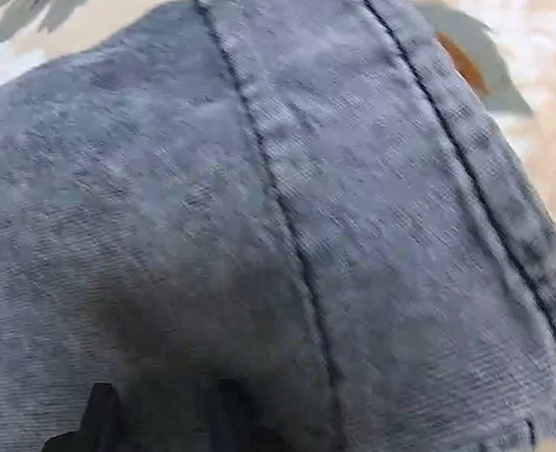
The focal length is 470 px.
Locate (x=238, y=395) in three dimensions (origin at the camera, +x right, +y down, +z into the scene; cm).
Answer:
(-0.8, 3.9, 10.4)

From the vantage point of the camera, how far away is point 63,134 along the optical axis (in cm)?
14.4

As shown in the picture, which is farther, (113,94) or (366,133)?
(113,94)

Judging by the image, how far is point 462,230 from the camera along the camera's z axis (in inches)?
4.43

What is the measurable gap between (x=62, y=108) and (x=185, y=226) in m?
0.069

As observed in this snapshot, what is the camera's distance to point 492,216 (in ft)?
0.364

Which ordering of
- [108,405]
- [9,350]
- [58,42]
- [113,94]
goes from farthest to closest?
[58,42] > [113,94] > [9,350] > [108,405]

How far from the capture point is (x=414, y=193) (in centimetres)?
11.9

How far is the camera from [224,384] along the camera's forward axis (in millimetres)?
107

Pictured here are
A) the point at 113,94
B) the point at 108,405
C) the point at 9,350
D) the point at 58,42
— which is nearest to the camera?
the point at 108,405

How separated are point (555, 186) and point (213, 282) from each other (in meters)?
0.109

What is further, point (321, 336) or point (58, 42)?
point (58, 42)

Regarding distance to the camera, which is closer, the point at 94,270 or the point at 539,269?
the point at 539,269

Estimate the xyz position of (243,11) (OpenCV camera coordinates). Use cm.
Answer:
(-0.8, -7.3, 14.8)

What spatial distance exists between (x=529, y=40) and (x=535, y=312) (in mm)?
110

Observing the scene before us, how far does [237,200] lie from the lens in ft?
0.415

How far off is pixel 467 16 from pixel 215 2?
0.097 metres

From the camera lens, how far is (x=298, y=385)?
10.6 cm

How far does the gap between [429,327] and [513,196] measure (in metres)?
0.040

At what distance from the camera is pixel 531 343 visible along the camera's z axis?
0.327 feet

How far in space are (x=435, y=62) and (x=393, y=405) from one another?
0.313ft

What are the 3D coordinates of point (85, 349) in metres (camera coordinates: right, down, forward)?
(-0.052, 0.034, 0.117)

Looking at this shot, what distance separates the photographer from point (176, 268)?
12.1 cm
